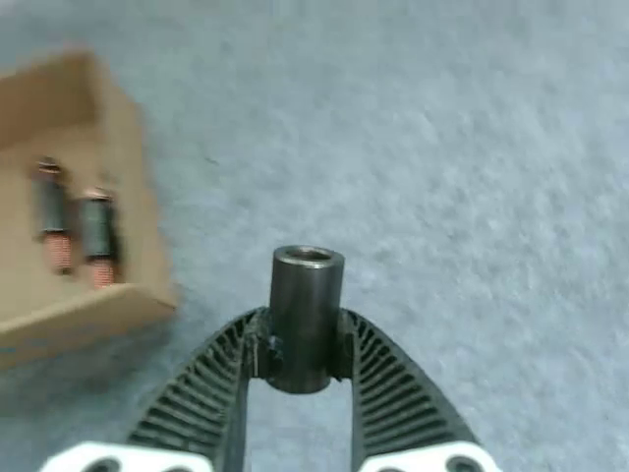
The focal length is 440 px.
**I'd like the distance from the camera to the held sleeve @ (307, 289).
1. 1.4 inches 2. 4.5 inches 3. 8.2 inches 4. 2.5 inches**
2.

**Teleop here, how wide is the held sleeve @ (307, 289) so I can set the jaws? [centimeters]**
1.8 centimeters

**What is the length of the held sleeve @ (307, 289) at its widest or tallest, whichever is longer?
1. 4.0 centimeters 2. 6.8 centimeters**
1.

